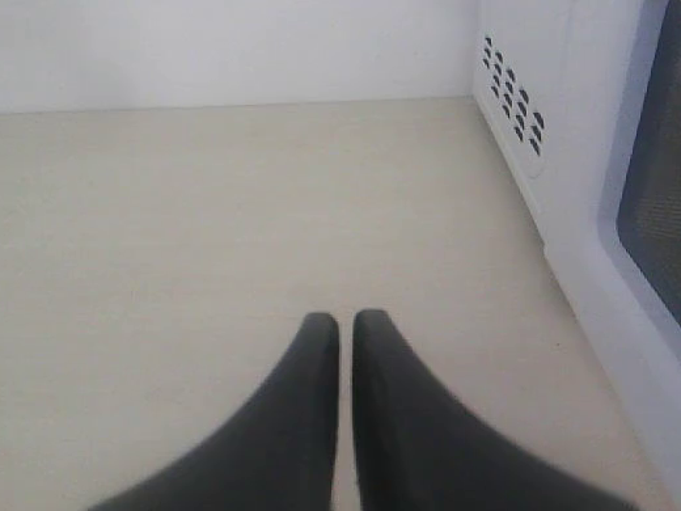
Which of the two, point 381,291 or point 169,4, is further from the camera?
point 169,4

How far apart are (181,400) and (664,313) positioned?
0.746 feet

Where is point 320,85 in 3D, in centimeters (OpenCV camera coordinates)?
(-2.0, -16.3, 61.1)

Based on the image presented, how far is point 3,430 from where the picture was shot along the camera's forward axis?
0.318 metres

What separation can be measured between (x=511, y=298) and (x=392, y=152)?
20.0 cm

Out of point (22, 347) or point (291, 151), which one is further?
point (291, 151)

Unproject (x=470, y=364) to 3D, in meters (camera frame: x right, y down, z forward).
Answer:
(0.068, 0.057, 0.342)

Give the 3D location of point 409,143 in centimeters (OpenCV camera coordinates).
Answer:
(6.0, -9.7, 55.3)

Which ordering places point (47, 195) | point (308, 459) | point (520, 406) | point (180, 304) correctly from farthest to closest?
point (47, 195)
point (180, 304)
point (520, 406)
point (308, 459)

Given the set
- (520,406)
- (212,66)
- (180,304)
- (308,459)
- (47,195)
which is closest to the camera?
(308,459)

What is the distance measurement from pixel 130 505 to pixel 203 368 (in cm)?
29.4

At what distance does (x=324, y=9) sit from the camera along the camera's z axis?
1.845ft

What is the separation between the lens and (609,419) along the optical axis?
31.2cm

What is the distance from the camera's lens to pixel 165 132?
0.582m

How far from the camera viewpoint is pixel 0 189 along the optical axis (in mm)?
504

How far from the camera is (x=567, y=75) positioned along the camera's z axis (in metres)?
0.359

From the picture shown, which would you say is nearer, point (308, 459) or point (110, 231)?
point (308, 459)

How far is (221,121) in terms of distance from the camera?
60.0 cm

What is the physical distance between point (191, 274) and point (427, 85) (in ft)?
1.068

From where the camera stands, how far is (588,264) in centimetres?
33.5

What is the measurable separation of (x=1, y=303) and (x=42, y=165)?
0.180 m

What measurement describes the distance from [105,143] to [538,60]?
371 mm

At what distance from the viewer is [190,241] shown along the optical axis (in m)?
0.441
